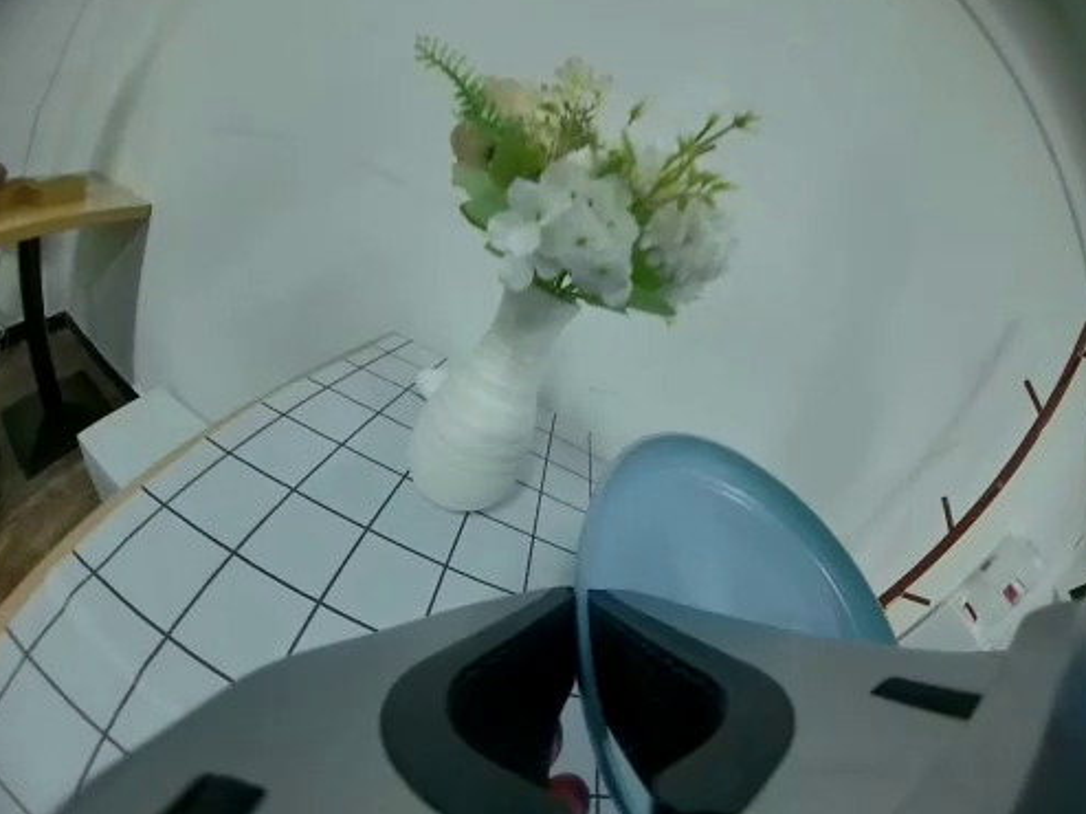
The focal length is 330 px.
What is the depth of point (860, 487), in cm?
65.8
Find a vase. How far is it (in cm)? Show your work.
Location: (484, 425)
Edge pixels: (436, 383), (539, 414)
Size in the image = sqrt((539 - 436)^2 + (414 - 383)^2) = 108 px
Physical size: about 8.4 cm
Distance from the camera = focal length * physical size / size in the image = 330 * 8.4 / 108 = 25.7 cm
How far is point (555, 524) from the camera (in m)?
0.34
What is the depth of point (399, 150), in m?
0.39
